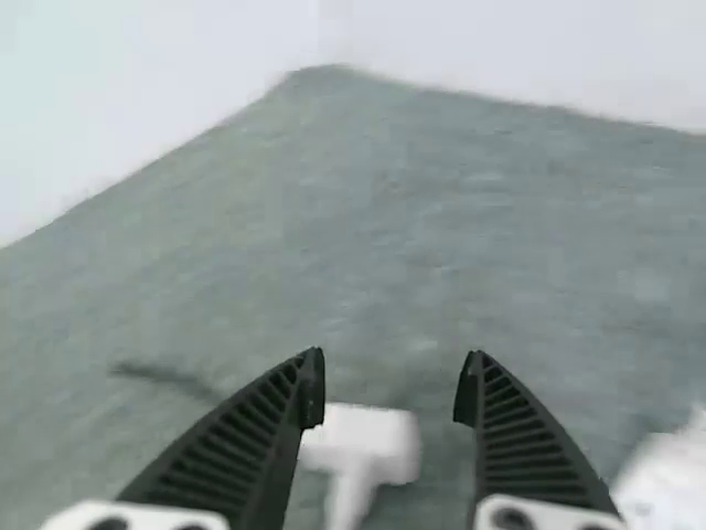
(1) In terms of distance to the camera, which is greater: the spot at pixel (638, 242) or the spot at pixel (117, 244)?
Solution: spot at pixel (117, 244)
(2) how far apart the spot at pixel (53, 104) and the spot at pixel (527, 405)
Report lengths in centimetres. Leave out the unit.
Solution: 44.1
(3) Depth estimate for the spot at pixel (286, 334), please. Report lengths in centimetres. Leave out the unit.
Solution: 29.5
